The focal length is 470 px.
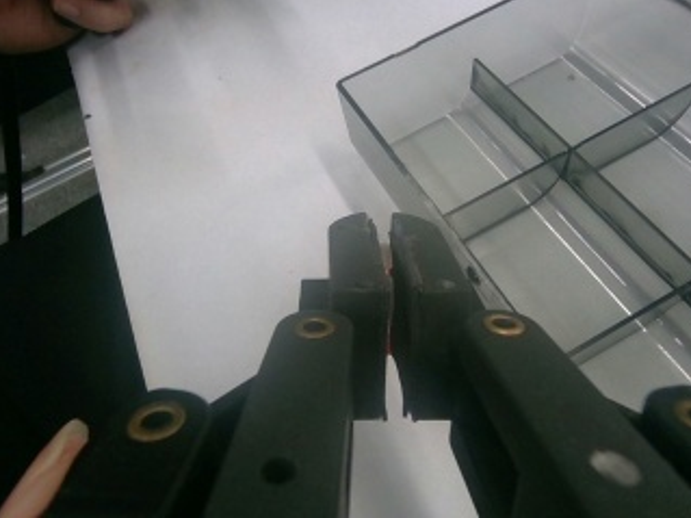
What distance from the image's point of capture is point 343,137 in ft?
0.725

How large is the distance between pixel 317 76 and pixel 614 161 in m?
0.146

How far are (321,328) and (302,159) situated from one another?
15.6 cm

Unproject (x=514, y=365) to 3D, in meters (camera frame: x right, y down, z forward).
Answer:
(0.023, 0.014, 0.063)

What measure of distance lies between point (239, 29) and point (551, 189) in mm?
201

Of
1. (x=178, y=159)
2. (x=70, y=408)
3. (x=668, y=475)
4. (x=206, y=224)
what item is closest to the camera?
(x=668, y=475)

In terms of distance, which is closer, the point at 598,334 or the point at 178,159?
the point at 598,334

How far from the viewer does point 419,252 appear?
0.090 meters

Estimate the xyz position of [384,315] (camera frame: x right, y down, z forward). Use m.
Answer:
(0.007, 0.010, 0.082)

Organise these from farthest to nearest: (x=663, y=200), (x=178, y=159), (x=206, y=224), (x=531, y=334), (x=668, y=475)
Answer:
(x=178, y=159) > (x=206, y=224) > (x=663, y=200) > (x=531, y=334) > (x=668, y=475)

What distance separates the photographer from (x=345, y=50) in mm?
250

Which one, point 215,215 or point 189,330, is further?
point 215,215

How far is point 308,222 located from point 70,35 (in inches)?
8.72

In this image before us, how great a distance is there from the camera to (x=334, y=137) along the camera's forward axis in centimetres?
22.2

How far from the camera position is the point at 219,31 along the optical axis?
277mm

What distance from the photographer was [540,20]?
194 millimetres

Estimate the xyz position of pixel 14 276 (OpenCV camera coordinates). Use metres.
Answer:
(-0.224, 0.012, 0.317)

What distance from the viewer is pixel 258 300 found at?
7.41 inches

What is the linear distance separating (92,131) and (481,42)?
20.7 centimetres

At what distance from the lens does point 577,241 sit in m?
0.175

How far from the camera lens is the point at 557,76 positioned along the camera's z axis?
0.215m

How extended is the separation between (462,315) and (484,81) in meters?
0.151

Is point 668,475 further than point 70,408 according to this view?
No
